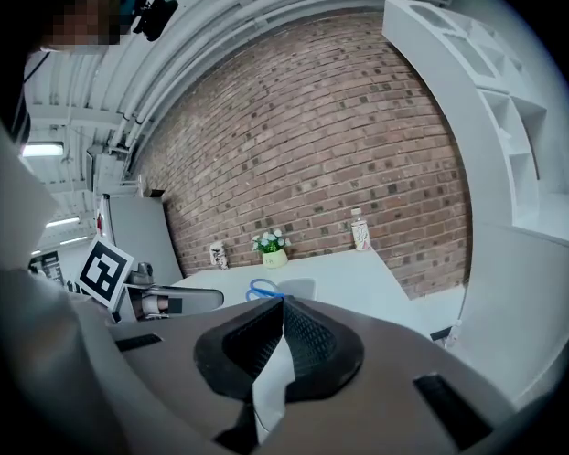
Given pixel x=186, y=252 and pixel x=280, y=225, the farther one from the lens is pixel x=186, y=252.
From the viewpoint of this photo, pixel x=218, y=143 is 78.8 cm away.
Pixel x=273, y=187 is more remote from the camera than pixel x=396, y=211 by 18.6 cm.
